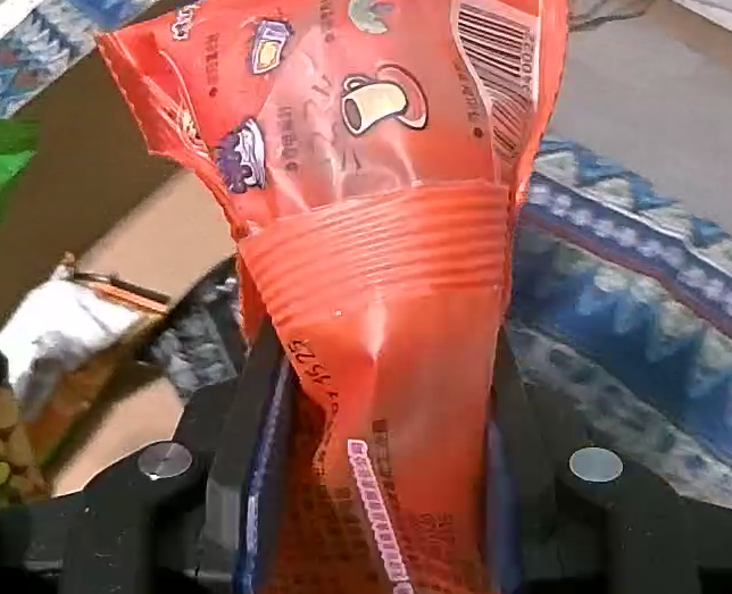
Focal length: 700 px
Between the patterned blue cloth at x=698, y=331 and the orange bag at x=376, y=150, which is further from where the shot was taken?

the patterned blue cloth

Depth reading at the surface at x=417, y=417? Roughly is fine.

93 millimetres

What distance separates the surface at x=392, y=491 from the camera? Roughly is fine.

95 millimetres

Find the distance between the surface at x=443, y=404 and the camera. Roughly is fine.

94 millimetres

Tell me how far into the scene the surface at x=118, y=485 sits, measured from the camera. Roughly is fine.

78 millimetres

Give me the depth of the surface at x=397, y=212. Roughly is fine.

93 millimetres

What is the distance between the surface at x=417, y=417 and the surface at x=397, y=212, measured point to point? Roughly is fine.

28 millimetres

